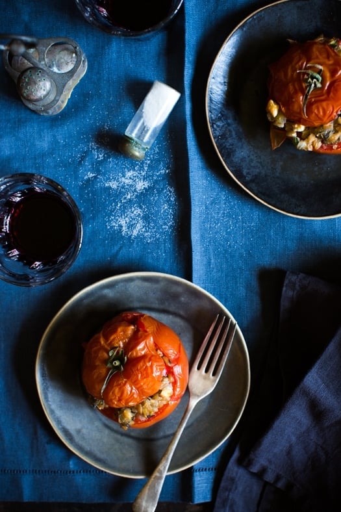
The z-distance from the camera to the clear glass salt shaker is 28.0 inches.
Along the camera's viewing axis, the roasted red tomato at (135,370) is 25.2 inches out.
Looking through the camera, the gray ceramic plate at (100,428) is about 28.0 inches away.
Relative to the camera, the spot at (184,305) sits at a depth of 28.0 inches.
